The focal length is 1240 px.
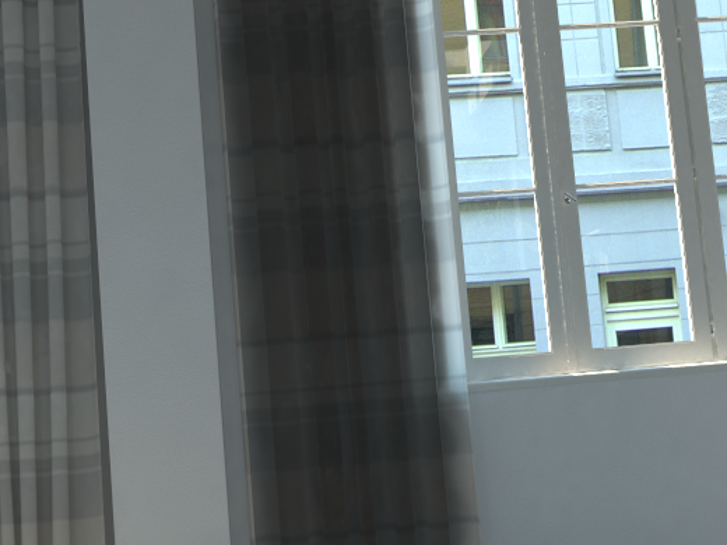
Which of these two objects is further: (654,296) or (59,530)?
(654,296)

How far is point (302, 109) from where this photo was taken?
168 inches

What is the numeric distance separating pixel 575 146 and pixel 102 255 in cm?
176

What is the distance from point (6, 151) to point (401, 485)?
5.77ft

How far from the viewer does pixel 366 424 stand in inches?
165

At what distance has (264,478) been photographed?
4.24 m

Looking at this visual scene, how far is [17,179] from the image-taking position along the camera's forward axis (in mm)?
4169

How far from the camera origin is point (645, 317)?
4.53 m

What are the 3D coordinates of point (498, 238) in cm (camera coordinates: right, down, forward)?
(49, -13, 451)

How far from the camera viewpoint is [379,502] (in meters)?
4.27

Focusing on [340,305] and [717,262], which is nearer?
[340,305]

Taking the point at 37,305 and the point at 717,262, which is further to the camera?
the point at 717,262

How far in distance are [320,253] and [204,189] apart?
1.48ft

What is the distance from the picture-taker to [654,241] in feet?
15.0

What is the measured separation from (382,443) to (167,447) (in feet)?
2.41

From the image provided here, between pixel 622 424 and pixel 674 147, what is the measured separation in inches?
41.5

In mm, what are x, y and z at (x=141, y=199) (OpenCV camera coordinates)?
(-749, -248, 4188)

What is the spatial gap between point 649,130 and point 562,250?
571 millimetres

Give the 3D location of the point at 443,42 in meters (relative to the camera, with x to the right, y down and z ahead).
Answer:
(0.30, -0.85, 4.56)

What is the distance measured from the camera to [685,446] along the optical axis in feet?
14.4

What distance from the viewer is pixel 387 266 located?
4.23 meters
